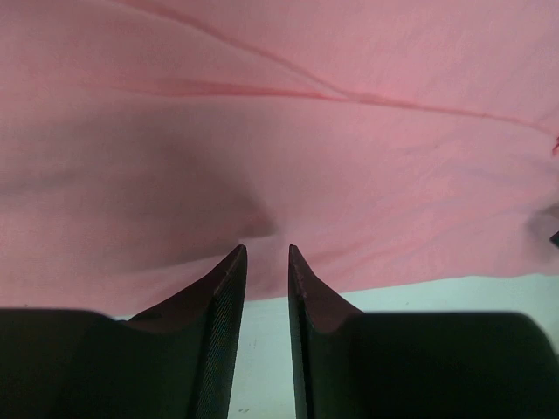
**Question:** Which is closer: the spot at [363, 85], the spot at [175, 141]?
**Answer:** spot at [175, 141]

**Question:** Which is closer: the spot at [10, 156], the spot at [265, 228]?
**Answer:** spot at [10, 156]

**Question:** Work out how far the spot at [480, 14] is from the camera's viewpoint. In centimeters, please.
**Answer:** 15.1

**Question:** Say whether the spot at [276, 244] is located less than 40 cm from the camera that shot this.
**Answer:** yes

**Question:** Is the camera more than 10 cm away from the spot at [209, 264]?
**Answer:** yes

**Question:** Find the real distance, not the image one, between the spot at [209, 264] and the spot at [480, 14]. In centimeters, please.
**Answer:** 16.5

